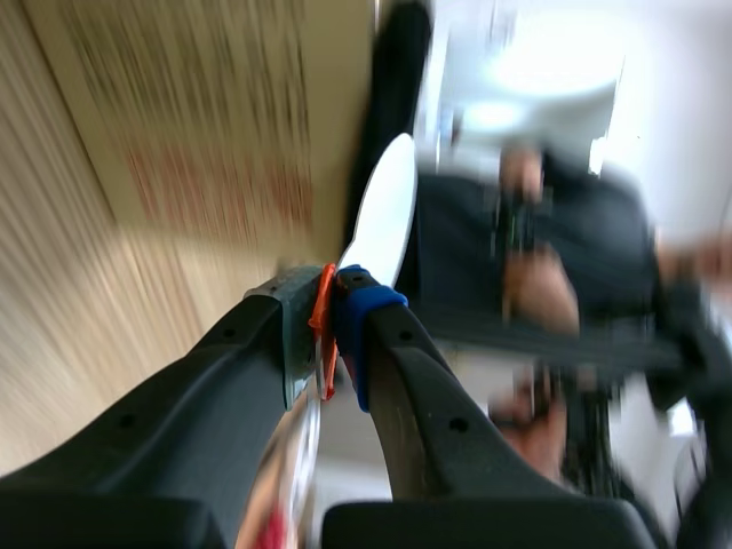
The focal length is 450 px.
- camera proximity the surface at (249, 325) vs the surface at (121, 34): the surface at (249, 325)
- camera depth of the surface at (658, 158): 2.33 meters
- the surface at (121, 34) distance from the surface at (372, 169): 0.08 meters
- measured depth of the surface at (647, 378): 0.80 meters
- camera range to the surface at (126, 42): 0.13 meters
- estimated depth of the surface at (391, 170): 0.15 meters
